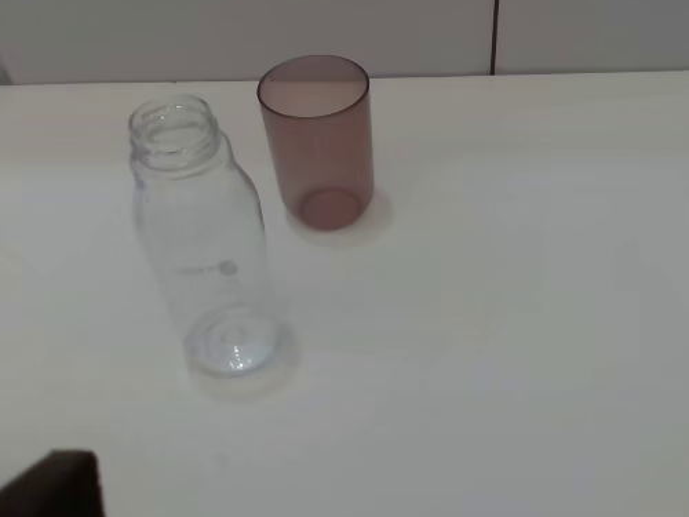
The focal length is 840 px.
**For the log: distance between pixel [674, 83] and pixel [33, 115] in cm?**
My estimate is 52.2 centimeters.

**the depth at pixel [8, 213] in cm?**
I'd estimate 61.7 centimeters.

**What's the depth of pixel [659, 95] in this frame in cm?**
67.0 centimeters or so.

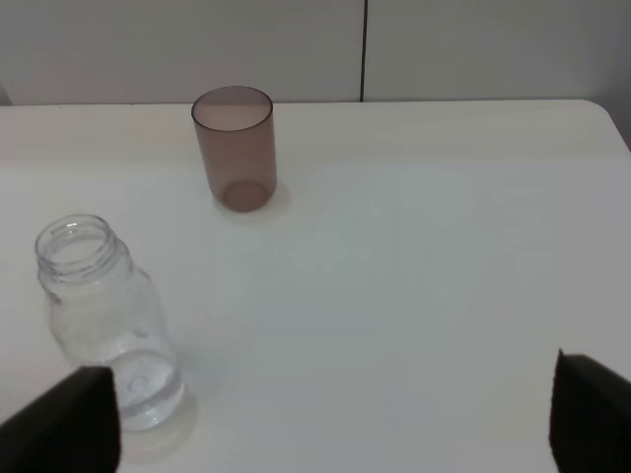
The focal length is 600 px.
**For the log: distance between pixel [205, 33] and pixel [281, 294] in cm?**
My estimate is 32.9 centimeters.

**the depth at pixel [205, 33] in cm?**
I'd estimate 66.6 centimeters.

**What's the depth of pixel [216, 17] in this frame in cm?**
65.0 centimeters or so.

